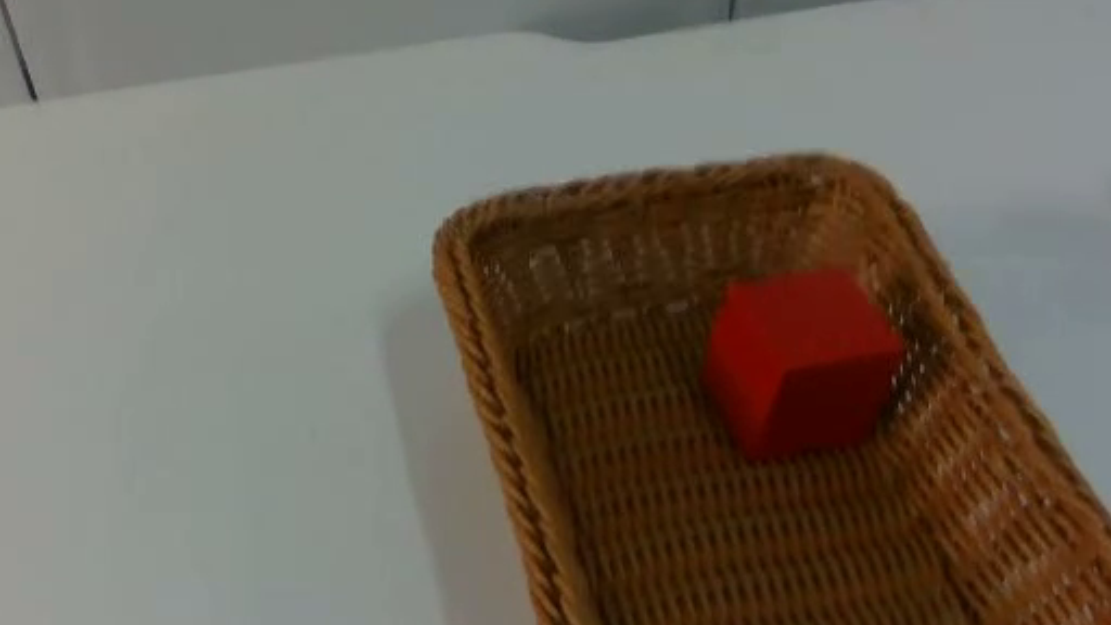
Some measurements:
In the real world, how wide is the cube (millimetres)?
About 76 mm.

What distance separates the cube from the camera (millimetres)?
About 470 mm.

Compute the depth of the basket in camera coordinates. Use millimetres.
About 448 mm.

